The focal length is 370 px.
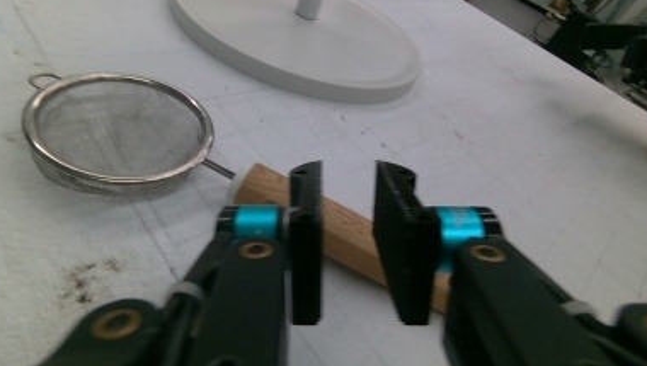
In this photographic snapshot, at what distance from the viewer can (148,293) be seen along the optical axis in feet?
0.396

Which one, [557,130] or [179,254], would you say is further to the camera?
[557,130]

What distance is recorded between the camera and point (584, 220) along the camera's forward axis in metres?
0.247

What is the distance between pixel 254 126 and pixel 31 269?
117mm

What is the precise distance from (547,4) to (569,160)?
5099mm

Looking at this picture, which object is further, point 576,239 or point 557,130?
point 557,130

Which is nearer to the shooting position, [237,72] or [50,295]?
[50,295]

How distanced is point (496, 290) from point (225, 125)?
161 mm

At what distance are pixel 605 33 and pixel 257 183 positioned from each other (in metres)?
0.393

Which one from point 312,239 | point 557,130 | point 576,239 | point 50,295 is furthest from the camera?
point 557,130

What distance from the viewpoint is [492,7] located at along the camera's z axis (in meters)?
3.536

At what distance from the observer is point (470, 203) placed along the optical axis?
21.7 cm

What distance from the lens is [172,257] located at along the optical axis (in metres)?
0.132

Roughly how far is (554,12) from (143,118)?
5.202 meters

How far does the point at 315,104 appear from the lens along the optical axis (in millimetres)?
234

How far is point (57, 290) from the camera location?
0.112m

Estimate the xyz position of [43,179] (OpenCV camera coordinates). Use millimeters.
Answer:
(-106, -1, 135)

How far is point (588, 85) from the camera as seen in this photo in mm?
488

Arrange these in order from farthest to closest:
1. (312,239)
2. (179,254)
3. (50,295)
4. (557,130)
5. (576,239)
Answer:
(557,130) → (576,239) → (179,254) → (50,295) → (312,239)

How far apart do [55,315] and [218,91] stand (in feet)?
0.458

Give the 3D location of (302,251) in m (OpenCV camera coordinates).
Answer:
(-0.004, 0.014, 0.075)

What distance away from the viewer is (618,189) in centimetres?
29.7

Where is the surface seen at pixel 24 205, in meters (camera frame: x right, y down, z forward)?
(-0.105, 0.008, 0.126)
